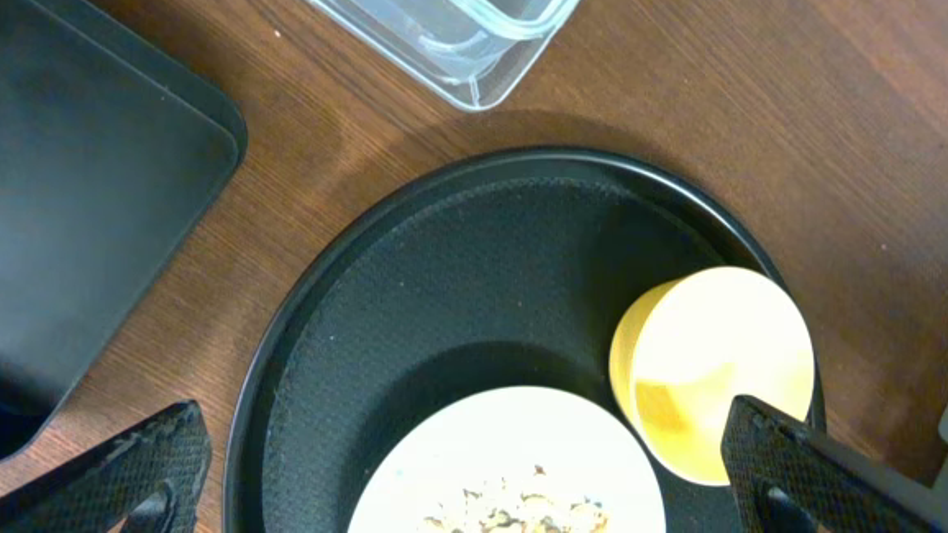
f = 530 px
**Question:** Is the shallow black tray at x=95, y=140 less than 170 mm from where the fingers end?
**Answer:** No.

**Question:** Check the distance from my fingertips to the round tray at x=466, y=294. Tell me briefly.
**Answer:** Close to 212 mm.

